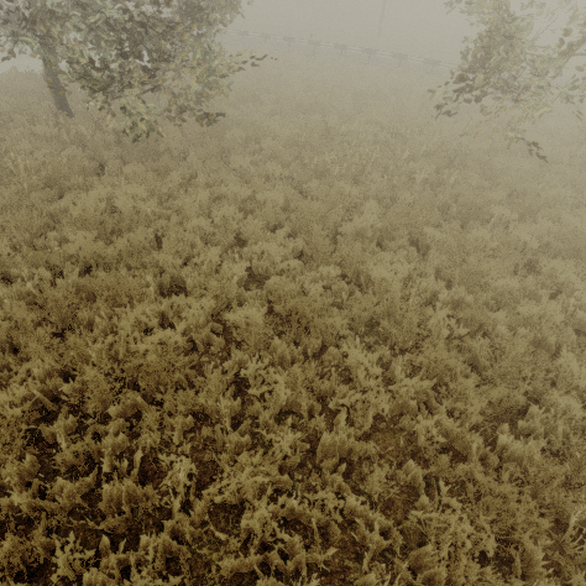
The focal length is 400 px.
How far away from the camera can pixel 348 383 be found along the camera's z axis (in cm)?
503

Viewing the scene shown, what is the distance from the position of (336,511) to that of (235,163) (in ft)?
26.2

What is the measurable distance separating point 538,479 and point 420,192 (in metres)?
6.75

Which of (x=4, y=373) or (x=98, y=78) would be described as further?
(x=98, y=78)

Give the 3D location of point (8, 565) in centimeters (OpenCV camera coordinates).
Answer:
(-221, 211, 309)

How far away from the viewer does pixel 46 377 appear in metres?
4.54

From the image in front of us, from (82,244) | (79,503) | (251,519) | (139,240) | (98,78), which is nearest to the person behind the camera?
(251,519)

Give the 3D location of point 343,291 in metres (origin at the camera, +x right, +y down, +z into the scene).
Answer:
(0.81, -0.04, 6.42)

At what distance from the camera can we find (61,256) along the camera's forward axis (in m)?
6.23

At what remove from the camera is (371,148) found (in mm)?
10039

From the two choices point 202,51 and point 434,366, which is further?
point 202,51

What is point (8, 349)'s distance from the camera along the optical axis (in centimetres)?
481

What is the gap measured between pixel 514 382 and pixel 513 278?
2143 mm

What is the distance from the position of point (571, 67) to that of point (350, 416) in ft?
112

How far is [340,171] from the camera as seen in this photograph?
965cm

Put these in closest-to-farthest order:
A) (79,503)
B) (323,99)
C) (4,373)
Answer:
(79,503) < (4,373) < (323,99)

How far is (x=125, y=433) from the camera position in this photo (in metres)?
4.21

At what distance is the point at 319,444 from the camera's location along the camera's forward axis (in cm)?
405

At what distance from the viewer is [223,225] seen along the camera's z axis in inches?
288

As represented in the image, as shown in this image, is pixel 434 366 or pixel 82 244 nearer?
pixel 434 366

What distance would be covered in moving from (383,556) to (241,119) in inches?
464

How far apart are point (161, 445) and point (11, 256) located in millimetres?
4021
